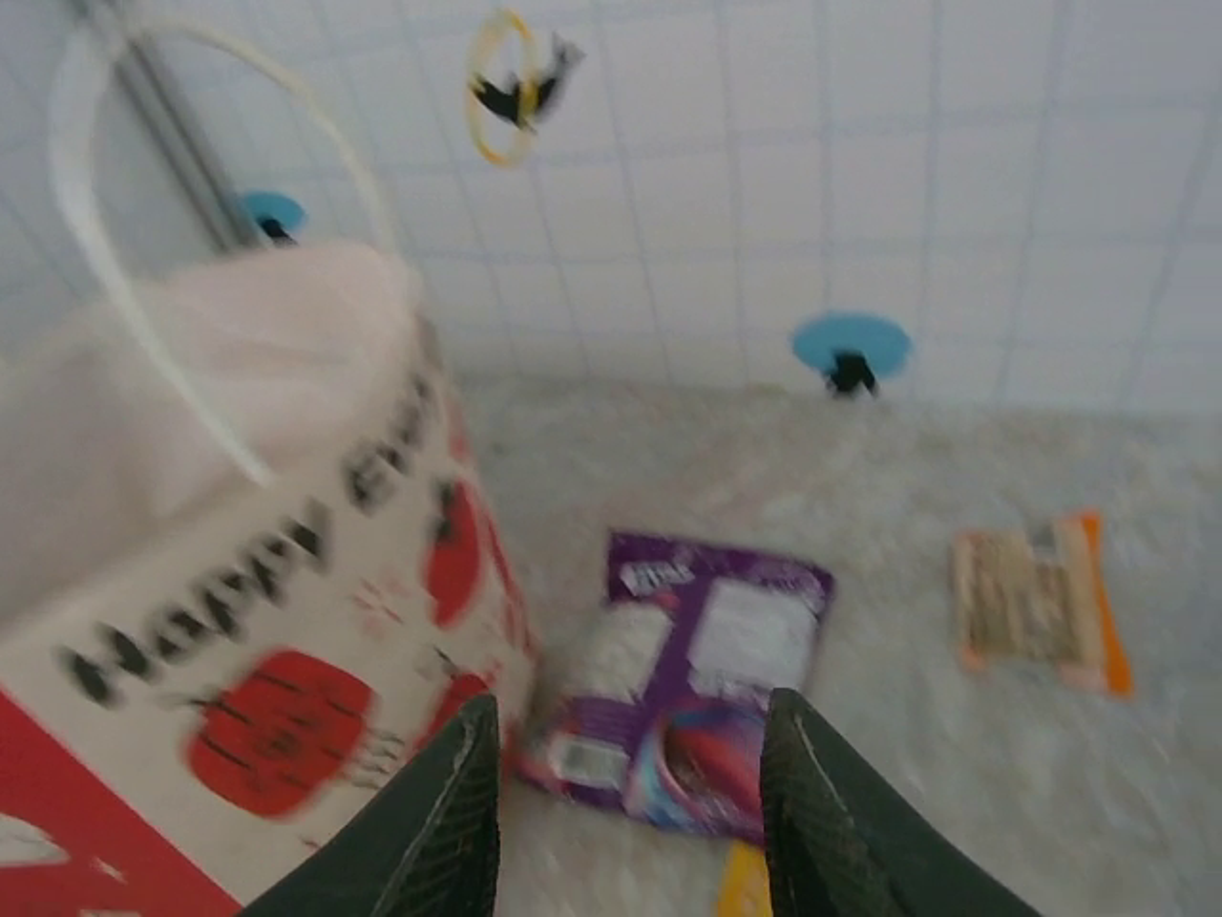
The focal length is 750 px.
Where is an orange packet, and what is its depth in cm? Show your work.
Pixel: (1033, 600)
Opposite edges: (959, 629), (1108, 603)
Apparent span = sqrt((1108 - 959)^2 + (629 - 603)^2) = 151 px
Real span: about 7.6 cm
Distance from the camera = focal length * real span / apparent span = 750 * 7.6 / 151 = 37.7 cm
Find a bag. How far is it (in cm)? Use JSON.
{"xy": [218, 686], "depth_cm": 18.7}
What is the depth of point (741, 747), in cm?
34.8
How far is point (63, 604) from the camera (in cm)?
15.9
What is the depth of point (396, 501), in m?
0.223
